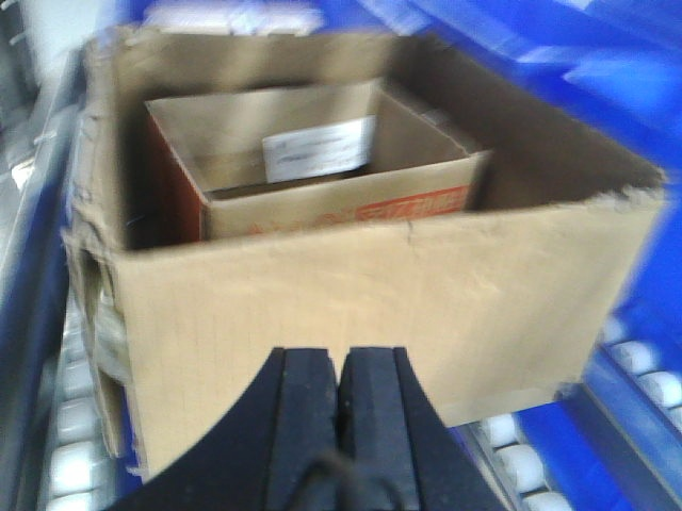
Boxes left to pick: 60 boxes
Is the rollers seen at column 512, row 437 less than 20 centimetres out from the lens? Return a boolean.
False
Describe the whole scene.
A large open cardboard box sits on a rack with white rollers, and a smaller open box with a white label is inside it. Blue surfaces fill much of the blurry background. Dark gripper fingers reach in from the bottom of the view.
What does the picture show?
A gripper's dark fingers are in front of an open cardboard box that has a smaller open box inside it.
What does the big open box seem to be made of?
Brown cardboard
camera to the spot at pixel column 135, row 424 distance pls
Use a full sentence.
The camera depth at the spot at pixel column 135, row 424 is 25.1 centimetres.
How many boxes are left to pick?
60 boxes
